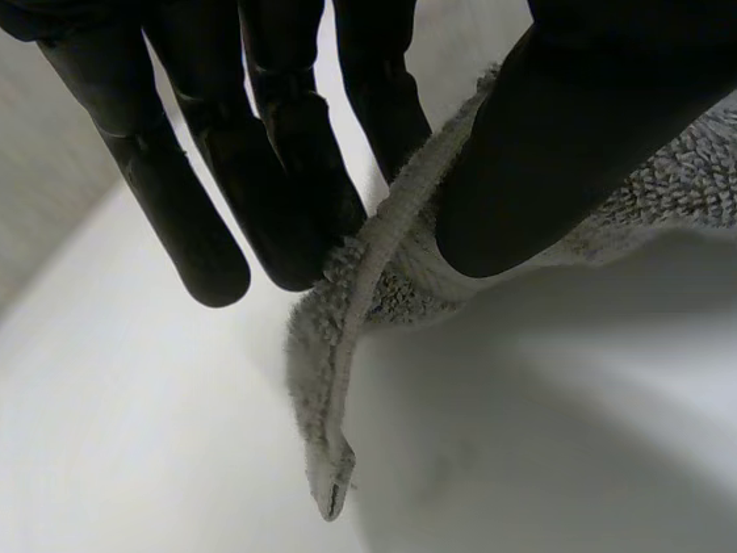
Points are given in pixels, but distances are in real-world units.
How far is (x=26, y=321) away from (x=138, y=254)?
0.19m

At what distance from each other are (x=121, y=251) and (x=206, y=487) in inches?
12.11

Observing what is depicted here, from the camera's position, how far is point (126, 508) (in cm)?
25.0

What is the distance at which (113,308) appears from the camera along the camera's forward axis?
15.84 inches

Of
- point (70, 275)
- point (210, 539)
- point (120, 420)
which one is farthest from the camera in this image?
point (70, 275)

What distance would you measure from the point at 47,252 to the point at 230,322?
1.392ft

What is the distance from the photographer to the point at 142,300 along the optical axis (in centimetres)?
37.9

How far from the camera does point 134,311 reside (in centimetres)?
37.5

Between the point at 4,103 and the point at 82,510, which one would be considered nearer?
the point at 82,510

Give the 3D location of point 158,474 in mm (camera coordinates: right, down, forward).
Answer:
(-107, 101, 253)

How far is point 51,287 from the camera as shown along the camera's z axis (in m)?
0.53

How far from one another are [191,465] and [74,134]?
1.568ft

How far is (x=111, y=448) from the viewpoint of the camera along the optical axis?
0.29m

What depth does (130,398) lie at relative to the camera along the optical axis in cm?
31.0

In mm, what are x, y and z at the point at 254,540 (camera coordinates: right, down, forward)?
(-45, 104, 197)

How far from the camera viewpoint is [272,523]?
0.20 metres

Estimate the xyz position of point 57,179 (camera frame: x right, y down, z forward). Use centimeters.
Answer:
(-35.3, -11.0, 57.3)

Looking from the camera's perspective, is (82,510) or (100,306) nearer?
(82,510)

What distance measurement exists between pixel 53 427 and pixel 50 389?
0.05 m

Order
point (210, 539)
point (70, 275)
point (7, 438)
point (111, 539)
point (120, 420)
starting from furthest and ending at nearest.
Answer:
point (70, 275) → point (7, 438) → point (120, 420) → point (111, 539) → point (210, 539)

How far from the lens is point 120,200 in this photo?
57.2cm

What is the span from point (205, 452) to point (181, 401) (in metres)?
0.05

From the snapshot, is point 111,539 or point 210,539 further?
point 111,539
